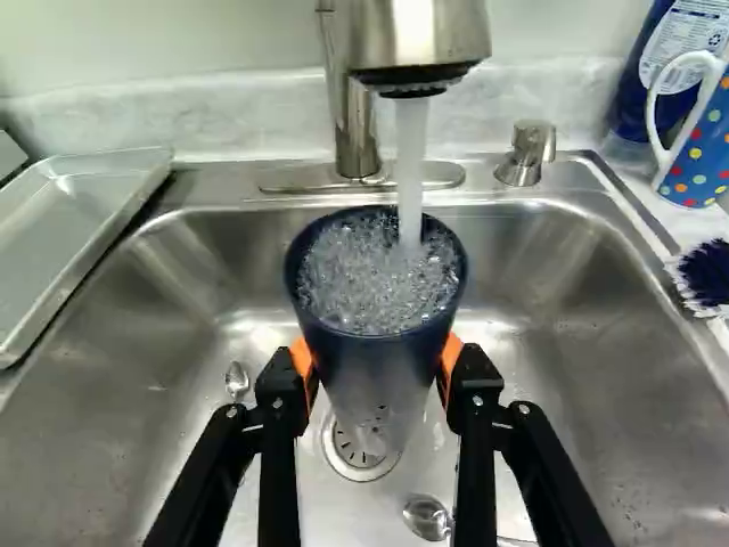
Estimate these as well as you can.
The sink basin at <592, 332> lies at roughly 29.7 centimeters from the camera.
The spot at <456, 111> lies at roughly 35.1 centimeters from the camera.
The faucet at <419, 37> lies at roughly 7.5 centimeters from the camera.
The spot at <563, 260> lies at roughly 31.9 centimeters from the camera.
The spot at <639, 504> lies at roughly 22.9 centimeters from the camera.
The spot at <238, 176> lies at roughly 36.6 centimeters from the camera.
